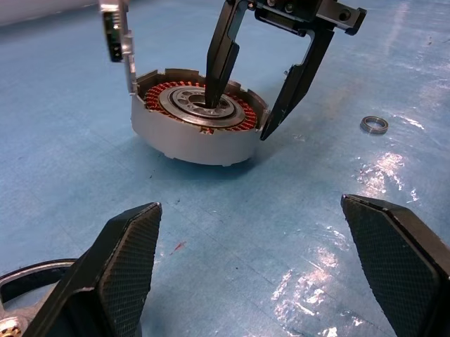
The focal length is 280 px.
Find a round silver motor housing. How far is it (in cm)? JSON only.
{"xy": [183, 140], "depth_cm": 17.8}
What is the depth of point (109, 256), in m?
0.07
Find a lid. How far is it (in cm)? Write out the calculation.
Pixel: (113, 10)
Edges: (108, 48), (132, 45)
Apparent size = sqrt((132 - 108)**2 + (48 - 45)**2) = 24 px
Actual size ~ 1.2 cm
Distance from the camera = focal length * actual size / apparent size = 280 * 1.2 / 24 = 14.0 cm
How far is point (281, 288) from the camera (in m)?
0.15
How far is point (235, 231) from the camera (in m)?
0.18
